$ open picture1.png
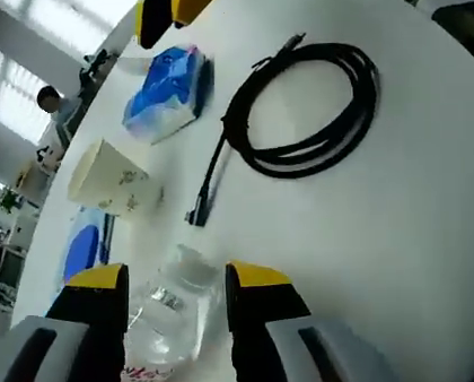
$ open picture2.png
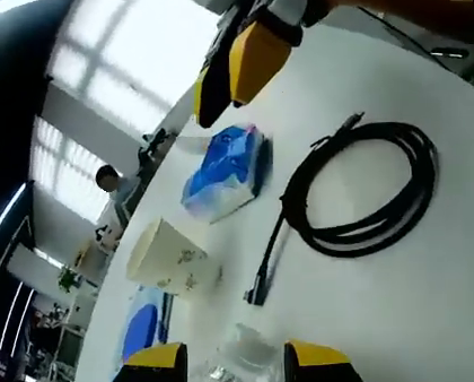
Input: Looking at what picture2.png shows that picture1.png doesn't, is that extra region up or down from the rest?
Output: up
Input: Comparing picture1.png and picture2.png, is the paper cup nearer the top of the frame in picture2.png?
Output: no
